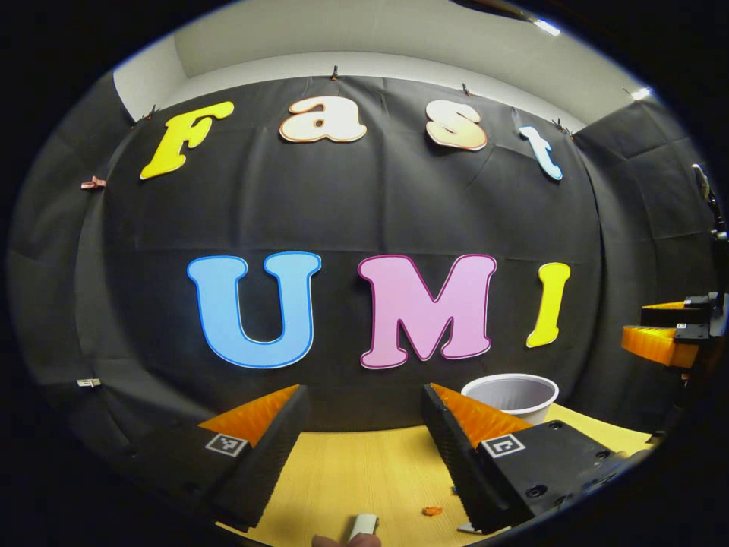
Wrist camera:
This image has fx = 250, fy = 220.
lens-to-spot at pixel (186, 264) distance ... 0.449 m
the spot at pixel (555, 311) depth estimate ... 0.554 m
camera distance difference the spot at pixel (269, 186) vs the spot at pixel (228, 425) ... 0.390 m
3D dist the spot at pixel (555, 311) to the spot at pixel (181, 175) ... 1.124 m
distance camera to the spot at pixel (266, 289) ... 0.472 m
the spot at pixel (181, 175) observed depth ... 0.445 m
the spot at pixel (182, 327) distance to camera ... 0.455 m
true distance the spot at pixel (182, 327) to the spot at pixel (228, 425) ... 0.534 m
